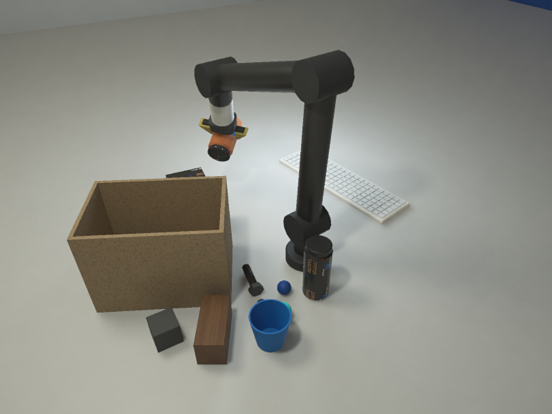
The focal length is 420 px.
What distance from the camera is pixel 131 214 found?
1.026 meters

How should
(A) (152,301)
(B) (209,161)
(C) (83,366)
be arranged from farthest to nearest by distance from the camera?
(B) (209,161)
(A) (152,301)
(C) (83,366)

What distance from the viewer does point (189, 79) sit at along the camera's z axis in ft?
6.705

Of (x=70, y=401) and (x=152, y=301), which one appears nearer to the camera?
(x=70, y=401)

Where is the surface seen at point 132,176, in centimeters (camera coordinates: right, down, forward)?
(-46.6, -10.0, 138.2)

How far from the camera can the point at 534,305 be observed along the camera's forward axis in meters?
0.959

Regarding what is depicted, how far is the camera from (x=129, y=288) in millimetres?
907

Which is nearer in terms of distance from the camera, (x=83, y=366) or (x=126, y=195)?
(x=83, y=366)

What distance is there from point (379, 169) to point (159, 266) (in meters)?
0.829

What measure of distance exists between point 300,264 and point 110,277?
427mm

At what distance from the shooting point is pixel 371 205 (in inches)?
48.42

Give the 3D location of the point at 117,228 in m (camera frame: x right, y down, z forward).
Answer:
(-0.391, 0.052, 1.050)

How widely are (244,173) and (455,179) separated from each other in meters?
0.679

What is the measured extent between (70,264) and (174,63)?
4.753 feet

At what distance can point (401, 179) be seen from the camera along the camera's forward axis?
4.455 ft

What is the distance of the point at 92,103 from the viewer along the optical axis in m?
1.825

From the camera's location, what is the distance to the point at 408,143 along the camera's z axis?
1.543m

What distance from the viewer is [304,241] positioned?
0.976m

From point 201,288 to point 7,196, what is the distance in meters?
0.783

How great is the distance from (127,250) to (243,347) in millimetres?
309

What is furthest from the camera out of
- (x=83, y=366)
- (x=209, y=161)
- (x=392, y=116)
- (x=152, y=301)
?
(x=392, y=116)

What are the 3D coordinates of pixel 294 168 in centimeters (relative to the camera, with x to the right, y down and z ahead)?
(6.2, -12.8, 139.0)

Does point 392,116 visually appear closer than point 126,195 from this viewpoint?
No
